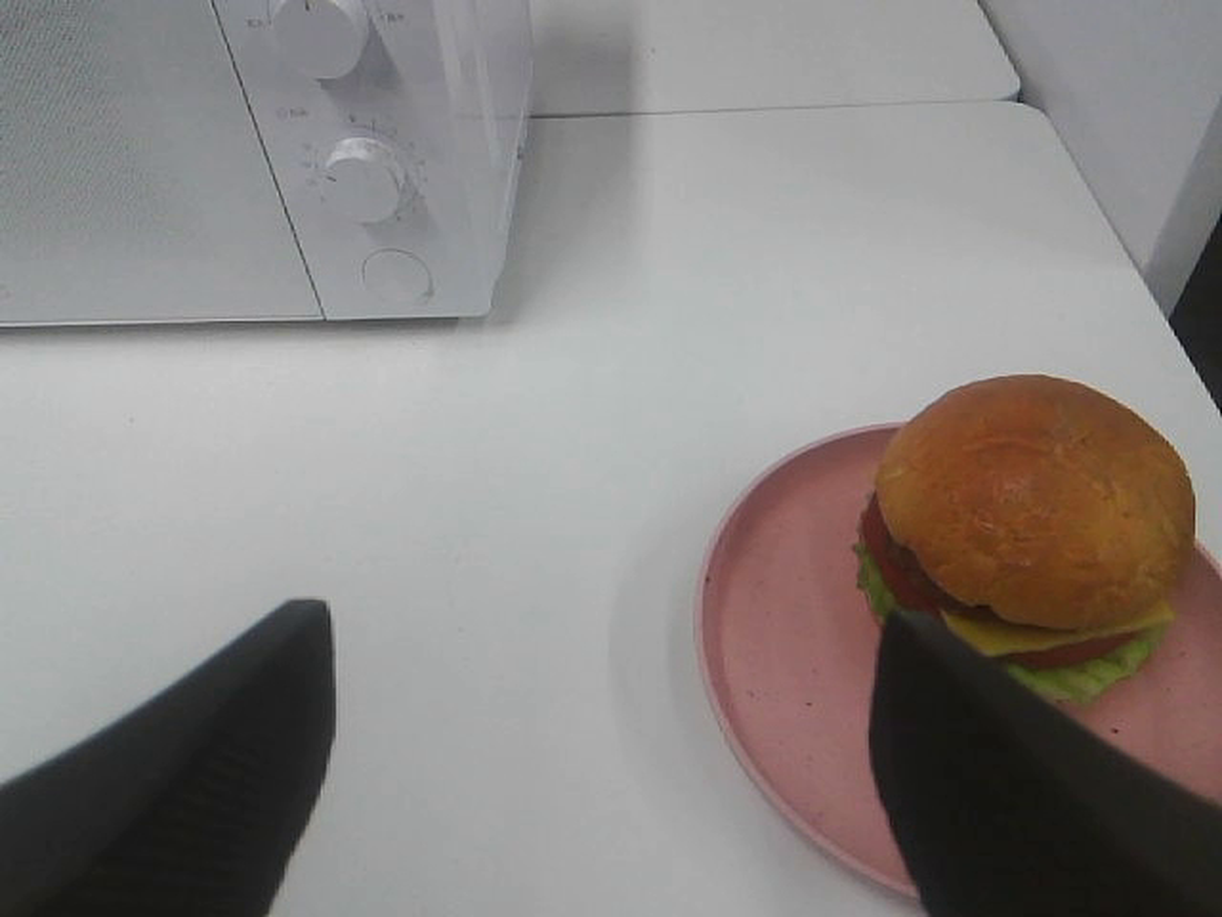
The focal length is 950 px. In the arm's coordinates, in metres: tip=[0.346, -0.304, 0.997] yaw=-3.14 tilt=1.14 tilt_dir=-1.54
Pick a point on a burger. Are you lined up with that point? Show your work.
Burger: at (1032, 526)
Spot straight below the gripper: below the image
Gap right in the image ~ 0.134 m
Gap up in the image ~ 0.135 m
Image right, in the arm's axes = (cos(yaw), sin(yaw)) = (cos(-3.14), sin(-3.14)) = (-1.000, -0.002)
Image up, in the arm's axes = (-sin(yaw), cos(yaw)) = (0.002, -1.000)
Move = gap right * image right + gap up * image up = 0.134 * (-1.000, -0.002) + 0.135 * (0.002, -1.000) = (-0.134, -0.135) m
Target = tip + move = (0.346, -0.304) + (-0.134, -0.135) = (0.212, -0.439) m
Length of the move = sqrt((-0.134)**2 + (-0.135)**2) = 0.190 m
Lined up (within 0.02 m)? 0.190 >= 0.02, so no
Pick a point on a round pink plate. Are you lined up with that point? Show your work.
Round pink plate: at (783, 660)
Spot straight below the gripper: below the image
Gap right in the image ~ 0.062 m
Gap up in the image ~ 0.136 m
Image right, in the arm's axes = (cos(yaw), sin(yaw)) = (cos(-3.14), sin(-3.14)) = (-1.000, -0.002)
Image up, in the arm's axes = (-sin(yaw), cos(yaw)) = (0.002, -1.000)
Move = gap right * image right + gap up * image up = 0.062 * (-1.000, -0.002) + 0.136 * (0.002, -1.000) = (-0.062, -0.136) m
Target = tip + move = (0.346, -0.304) + (-0.062, -0.136) = (0.284, -0.440) m
Length of the move = sqrt((-0.062)**2 + (-0.136)**2) = 0.149 m
Lined up (within 0.02 m)? 0.149 >= 0.02, so no
